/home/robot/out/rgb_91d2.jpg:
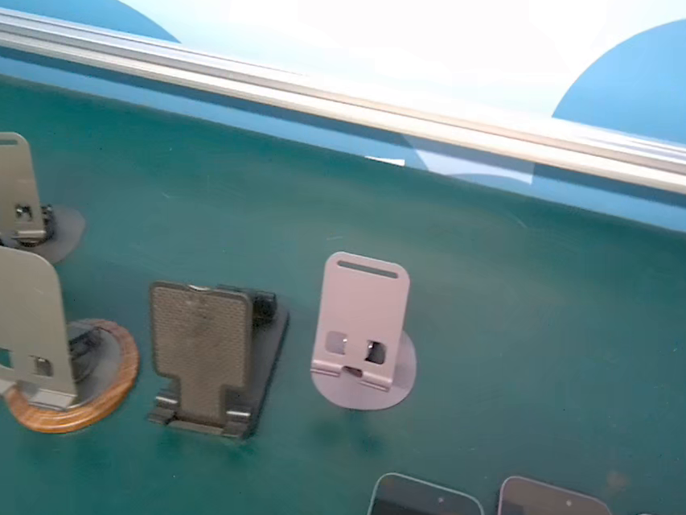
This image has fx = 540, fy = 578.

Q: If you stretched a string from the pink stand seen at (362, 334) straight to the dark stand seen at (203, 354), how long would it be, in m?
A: 0.106
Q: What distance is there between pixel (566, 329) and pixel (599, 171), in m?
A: 0.142
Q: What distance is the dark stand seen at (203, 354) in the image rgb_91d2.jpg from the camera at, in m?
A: 0.355
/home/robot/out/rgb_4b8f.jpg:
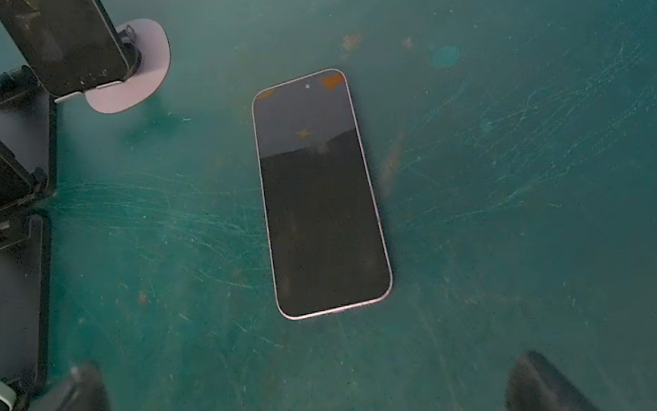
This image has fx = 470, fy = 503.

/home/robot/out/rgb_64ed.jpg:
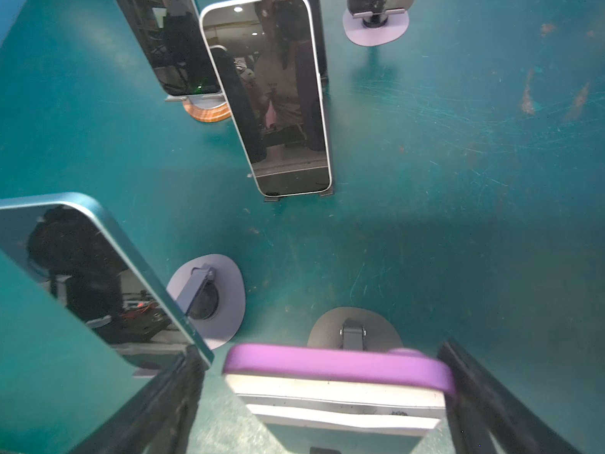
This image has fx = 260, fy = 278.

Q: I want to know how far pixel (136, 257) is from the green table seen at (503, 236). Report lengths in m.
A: 0.276
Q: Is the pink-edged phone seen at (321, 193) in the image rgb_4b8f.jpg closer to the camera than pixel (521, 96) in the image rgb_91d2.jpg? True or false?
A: True.
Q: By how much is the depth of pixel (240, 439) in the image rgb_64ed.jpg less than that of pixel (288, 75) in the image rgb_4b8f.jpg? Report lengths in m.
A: 0.115
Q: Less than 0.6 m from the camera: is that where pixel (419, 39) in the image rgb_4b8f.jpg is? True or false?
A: True.
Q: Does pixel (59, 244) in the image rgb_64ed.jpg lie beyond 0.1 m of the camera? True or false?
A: True.
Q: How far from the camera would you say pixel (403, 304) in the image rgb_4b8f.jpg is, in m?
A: 0.286
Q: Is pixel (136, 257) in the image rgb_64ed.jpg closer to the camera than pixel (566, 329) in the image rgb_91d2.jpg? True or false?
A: True.
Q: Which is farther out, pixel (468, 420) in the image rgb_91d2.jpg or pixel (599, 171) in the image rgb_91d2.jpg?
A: pixel (599, 171) in the image rgb_91d2.jpg
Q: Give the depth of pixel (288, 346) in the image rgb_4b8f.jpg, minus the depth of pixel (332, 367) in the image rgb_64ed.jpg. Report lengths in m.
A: 0.220
